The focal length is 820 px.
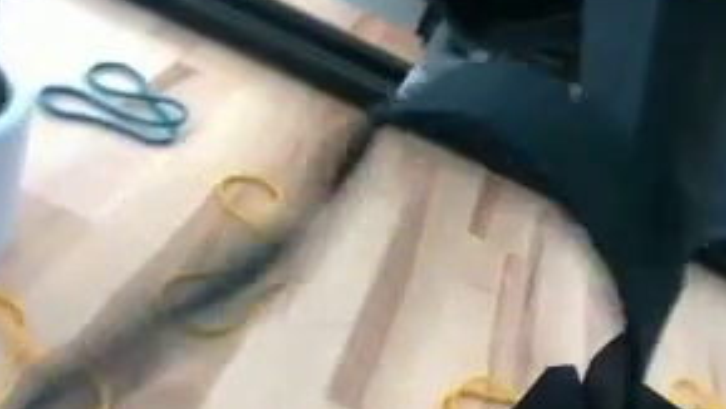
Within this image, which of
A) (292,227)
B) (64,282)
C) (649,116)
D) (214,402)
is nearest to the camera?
(649,116)

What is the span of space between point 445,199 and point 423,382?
17.8cm

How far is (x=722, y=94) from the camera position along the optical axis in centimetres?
9.6

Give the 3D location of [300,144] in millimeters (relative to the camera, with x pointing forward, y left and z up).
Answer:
(545, 38, 38)

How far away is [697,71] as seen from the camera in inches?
3.58

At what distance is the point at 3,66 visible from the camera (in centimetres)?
36.3

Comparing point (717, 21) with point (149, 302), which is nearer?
point (717, 21)

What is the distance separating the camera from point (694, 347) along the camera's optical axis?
0.507 metres

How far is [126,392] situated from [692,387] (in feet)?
1.057

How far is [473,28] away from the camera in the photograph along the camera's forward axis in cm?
17.6

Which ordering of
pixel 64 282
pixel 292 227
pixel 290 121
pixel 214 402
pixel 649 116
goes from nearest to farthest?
pixel 649 116 → pixel 214 402 → pixel 64 282 → pixel 292 227 → pixel 290 121

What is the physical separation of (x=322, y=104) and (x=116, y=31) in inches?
5.45

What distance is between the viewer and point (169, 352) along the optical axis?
369 millimetres

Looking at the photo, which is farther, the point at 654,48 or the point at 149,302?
the point at 149,302

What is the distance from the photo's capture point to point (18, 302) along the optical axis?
0.366 m

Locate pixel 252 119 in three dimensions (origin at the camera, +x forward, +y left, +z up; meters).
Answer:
(0.548, 0.067, 0.054)

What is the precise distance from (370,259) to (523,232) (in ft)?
0.441

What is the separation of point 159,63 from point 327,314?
0.230 m

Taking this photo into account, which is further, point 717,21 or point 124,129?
point 124,129

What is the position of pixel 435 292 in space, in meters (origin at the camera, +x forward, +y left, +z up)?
(0.467, -0.043, -0.051)

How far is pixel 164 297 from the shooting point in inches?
15.55

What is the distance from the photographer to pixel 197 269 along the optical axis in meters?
0.417

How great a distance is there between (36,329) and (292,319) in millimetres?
111
